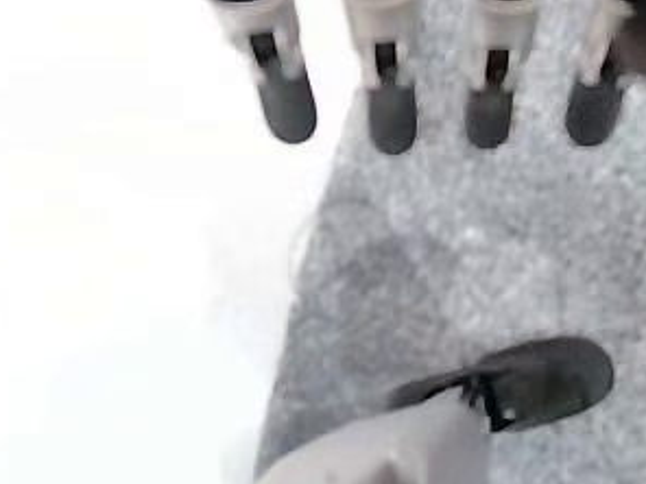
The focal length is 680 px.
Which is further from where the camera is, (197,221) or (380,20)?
(197,221)

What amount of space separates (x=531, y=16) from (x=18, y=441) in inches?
26.47

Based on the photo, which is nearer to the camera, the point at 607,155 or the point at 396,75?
the point at 396,75

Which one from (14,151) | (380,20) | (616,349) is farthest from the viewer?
(14,151)

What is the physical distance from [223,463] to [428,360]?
0.694ft

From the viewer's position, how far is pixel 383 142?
9.59 inches

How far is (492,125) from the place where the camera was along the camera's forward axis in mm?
208

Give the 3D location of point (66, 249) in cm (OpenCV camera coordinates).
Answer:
(-23.3, 1.0, 69.6)

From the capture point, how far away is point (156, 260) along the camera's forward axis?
0.673 m

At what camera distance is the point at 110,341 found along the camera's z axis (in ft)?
2.220

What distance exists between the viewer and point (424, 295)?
0.601 m

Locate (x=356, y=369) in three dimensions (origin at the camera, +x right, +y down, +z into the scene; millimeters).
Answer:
(31, 115, 608)

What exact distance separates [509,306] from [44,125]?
46.8cm

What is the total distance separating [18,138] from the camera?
0.719m

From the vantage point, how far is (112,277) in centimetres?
68.2

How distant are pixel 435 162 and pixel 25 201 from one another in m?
0.389

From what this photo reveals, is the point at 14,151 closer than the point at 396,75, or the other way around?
the point at 396,75

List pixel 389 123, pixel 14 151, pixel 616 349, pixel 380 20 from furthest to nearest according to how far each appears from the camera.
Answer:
pixel 14 151
pixel 616 349
pixel 389 123
pixel 380 20

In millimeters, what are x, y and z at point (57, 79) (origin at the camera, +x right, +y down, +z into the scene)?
(-241, -149, 714)

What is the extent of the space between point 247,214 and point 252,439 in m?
0.206

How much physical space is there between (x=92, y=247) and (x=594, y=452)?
0.496m

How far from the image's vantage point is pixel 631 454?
0.538 m

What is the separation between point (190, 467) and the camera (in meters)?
0.644
